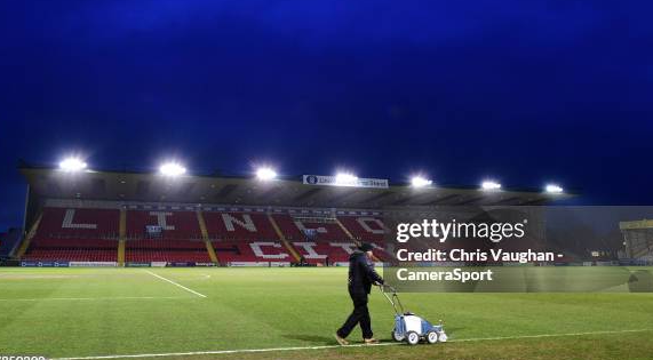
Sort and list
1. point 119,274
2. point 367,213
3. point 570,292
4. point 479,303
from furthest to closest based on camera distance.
point 367,213
point 119,274
point 570,292
point 479,303

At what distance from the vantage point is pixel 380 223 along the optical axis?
77741 millimetres

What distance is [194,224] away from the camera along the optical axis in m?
66.2

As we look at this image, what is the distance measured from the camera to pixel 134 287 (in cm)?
2217

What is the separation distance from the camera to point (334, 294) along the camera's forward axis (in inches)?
782

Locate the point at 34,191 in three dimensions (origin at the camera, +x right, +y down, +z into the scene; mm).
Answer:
(-36664, 1450, 61366)

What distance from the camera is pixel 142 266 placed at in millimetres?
53718

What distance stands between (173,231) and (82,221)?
11.1m

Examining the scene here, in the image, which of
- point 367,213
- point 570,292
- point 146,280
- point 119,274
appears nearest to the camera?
point 570,292

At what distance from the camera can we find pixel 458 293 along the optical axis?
20.3 m

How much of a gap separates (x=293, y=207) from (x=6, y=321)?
210 ft

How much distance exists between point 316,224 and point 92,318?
62.2 metres

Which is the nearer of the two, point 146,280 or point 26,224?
point 146,280

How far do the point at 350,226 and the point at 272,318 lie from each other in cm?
6286

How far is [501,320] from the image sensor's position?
12000 mm

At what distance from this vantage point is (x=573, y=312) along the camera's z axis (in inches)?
542

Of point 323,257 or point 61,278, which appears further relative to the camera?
point 323,257

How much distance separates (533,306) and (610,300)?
15.4 feet

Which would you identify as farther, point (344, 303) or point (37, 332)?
point (344, 303)

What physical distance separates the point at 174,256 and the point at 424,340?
5349 centimetres

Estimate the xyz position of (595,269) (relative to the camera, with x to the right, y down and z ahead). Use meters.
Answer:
(27.14, 9.02, 49.96)

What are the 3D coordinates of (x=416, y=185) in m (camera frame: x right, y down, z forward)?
(11.84, 0.77, 64.65)

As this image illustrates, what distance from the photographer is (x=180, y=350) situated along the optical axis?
320 inches
